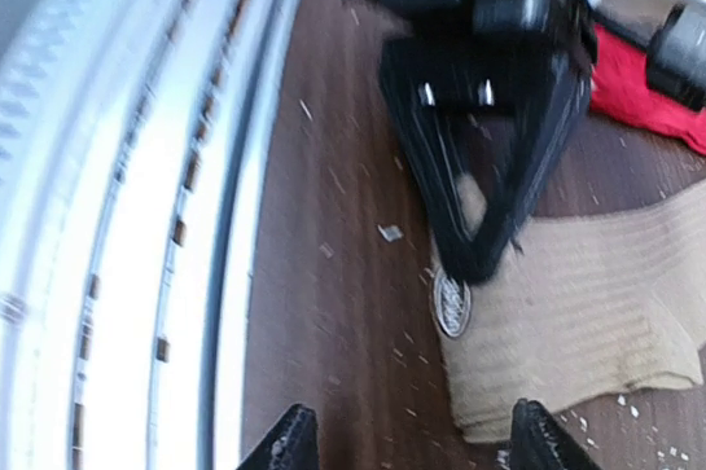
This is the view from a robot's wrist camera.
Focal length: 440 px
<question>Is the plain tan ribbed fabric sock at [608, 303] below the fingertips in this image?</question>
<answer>No.</answer>
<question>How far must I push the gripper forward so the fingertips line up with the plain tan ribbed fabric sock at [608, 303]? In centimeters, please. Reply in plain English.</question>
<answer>Looks like 8.4 cm.</answer>
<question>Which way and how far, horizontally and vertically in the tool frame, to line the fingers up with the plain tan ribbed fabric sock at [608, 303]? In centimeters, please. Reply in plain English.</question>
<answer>Go 8.9 cm to the right and 3.2 cm down.</answer>
